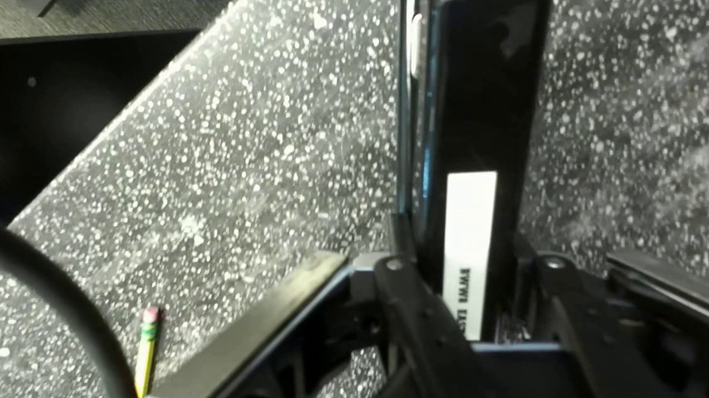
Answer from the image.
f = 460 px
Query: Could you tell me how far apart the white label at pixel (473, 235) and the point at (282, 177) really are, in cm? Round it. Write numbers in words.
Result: Twelve centimetres
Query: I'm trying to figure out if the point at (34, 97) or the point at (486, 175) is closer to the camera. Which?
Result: The point at (486, 175)
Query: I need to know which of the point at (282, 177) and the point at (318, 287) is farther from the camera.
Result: The point at (282, 177)
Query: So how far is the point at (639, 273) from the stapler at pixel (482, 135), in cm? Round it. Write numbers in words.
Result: Six centimetres
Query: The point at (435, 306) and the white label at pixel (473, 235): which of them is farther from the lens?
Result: The white label at pixel (473, 235)
